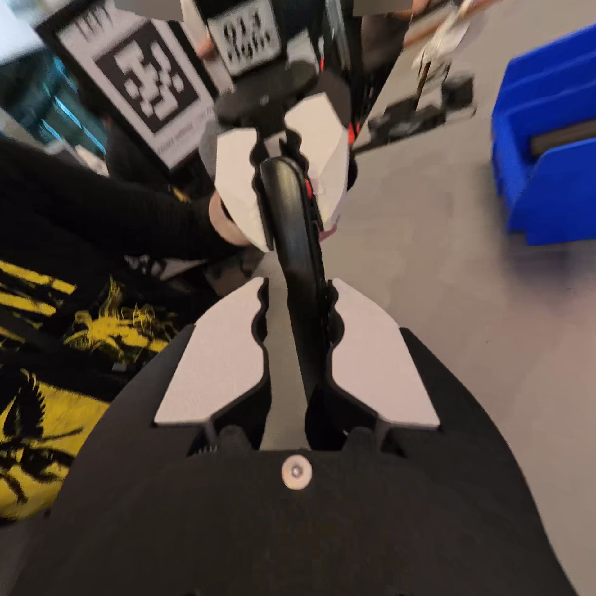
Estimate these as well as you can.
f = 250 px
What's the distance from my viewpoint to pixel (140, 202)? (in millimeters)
410 mm
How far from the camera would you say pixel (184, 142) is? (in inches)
25.6 in
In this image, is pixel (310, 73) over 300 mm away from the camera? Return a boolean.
false
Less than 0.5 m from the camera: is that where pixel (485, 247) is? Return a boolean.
true
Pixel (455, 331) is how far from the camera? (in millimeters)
227 mm
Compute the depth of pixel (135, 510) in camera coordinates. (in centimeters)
4.4 cm
